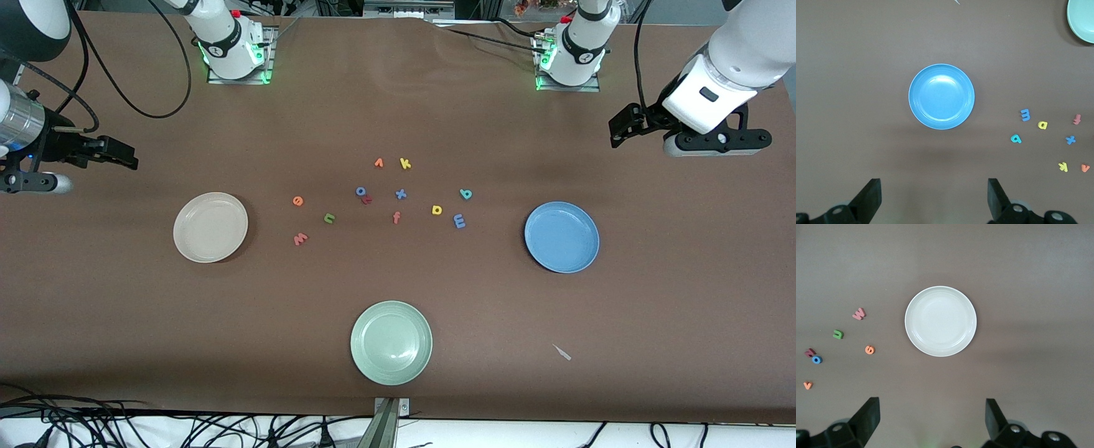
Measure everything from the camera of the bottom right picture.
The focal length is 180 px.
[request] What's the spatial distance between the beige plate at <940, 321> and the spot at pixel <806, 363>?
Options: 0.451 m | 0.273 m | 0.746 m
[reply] 0.451 m
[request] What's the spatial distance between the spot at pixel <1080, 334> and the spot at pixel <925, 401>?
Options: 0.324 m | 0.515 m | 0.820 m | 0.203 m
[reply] 0.515 m
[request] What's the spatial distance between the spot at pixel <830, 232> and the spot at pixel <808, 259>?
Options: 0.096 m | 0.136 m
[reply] 0.096 m
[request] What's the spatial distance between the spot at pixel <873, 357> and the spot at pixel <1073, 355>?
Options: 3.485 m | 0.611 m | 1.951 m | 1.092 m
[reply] 0.611 m
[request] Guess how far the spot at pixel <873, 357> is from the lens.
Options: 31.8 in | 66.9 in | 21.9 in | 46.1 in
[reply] 21.9 in
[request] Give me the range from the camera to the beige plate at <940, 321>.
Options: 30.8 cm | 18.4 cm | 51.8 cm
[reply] 51.8 cm
